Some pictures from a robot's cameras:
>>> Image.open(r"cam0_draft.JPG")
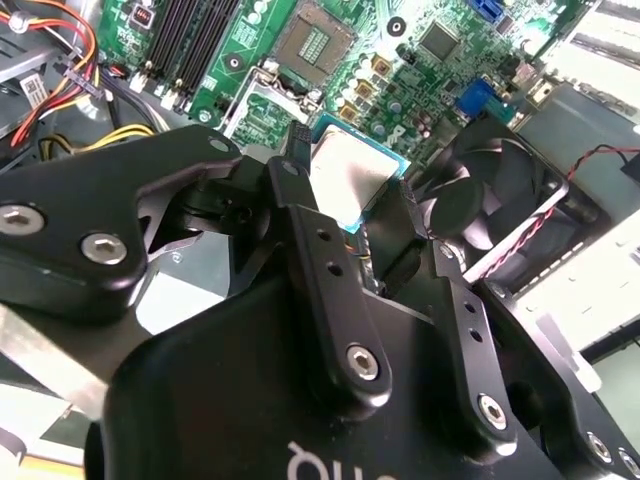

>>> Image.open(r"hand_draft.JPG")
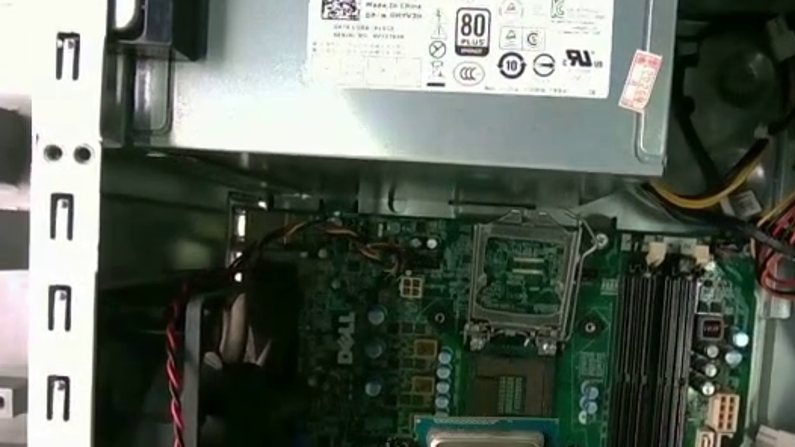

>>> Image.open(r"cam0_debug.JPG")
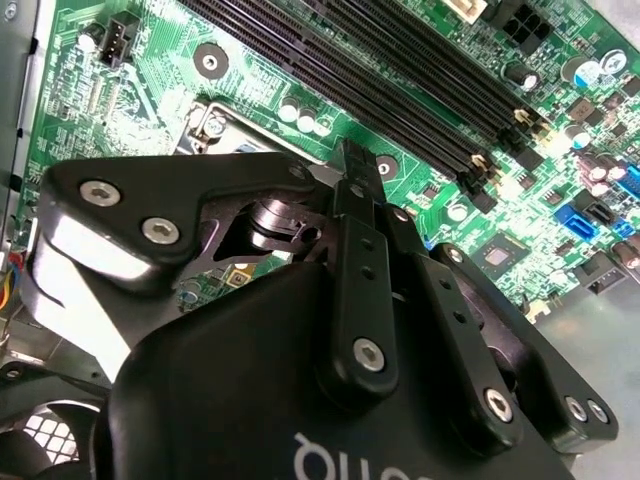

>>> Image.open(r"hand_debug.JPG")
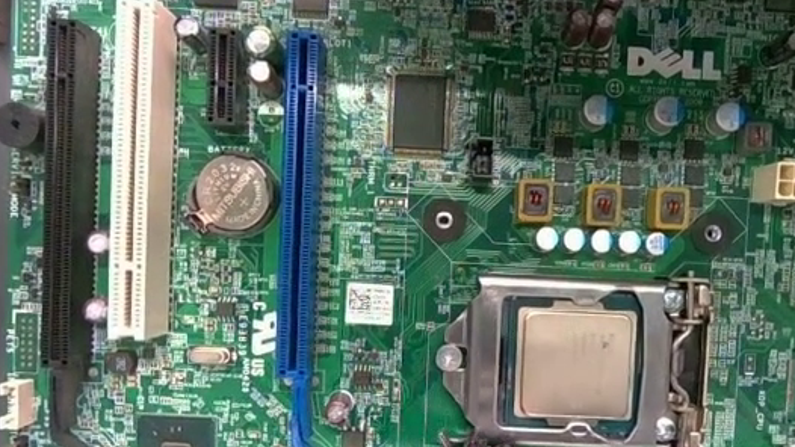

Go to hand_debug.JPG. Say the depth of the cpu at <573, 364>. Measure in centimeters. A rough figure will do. 16 centimeters
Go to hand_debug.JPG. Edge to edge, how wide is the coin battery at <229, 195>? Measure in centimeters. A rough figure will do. 2 centimeters
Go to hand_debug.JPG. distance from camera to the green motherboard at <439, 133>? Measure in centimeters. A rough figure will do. 16 centimeters
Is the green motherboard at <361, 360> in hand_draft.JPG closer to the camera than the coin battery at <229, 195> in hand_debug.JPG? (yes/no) no
